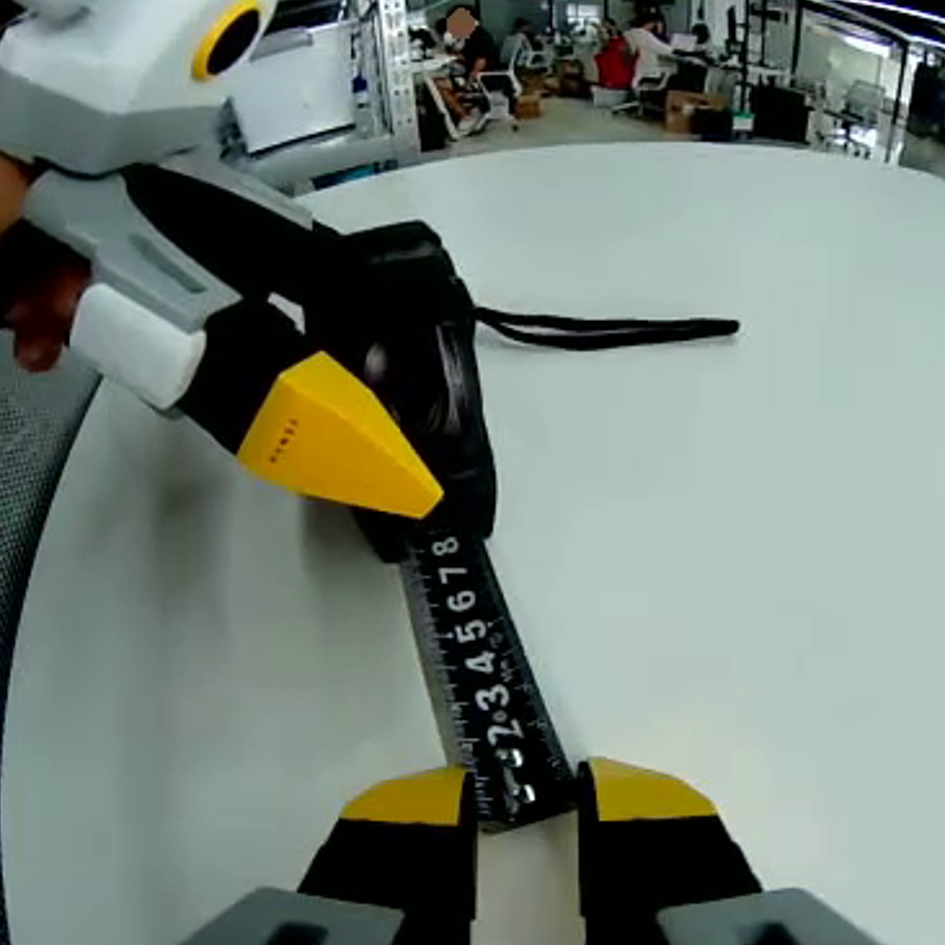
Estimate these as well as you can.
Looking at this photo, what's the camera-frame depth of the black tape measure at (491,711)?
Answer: 12.1 centimeters
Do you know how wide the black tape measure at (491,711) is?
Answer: 2.4 centimeters
